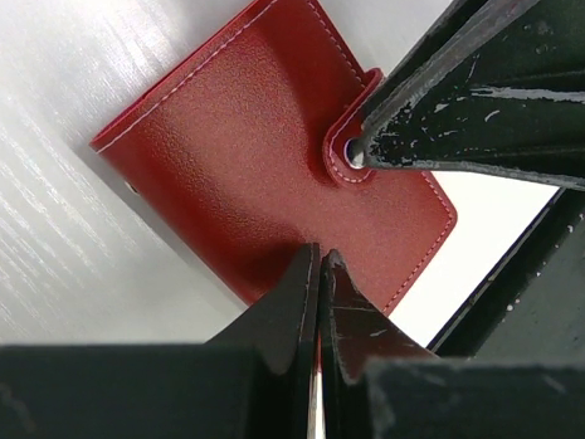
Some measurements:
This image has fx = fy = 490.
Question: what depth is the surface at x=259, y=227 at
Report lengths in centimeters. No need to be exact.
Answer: approximately 15 centimeters

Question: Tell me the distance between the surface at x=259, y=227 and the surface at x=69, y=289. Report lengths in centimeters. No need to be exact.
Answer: approximately 5 centimeters

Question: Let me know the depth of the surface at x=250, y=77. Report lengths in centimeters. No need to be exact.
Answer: approximately 14 centimeters

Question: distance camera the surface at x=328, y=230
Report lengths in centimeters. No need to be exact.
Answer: approximately 16 centimeters

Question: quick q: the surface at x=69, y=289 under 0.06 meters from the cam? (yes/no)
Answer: no

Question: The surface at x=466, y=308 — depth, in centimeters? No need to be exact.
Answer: approximately 22 centimeters

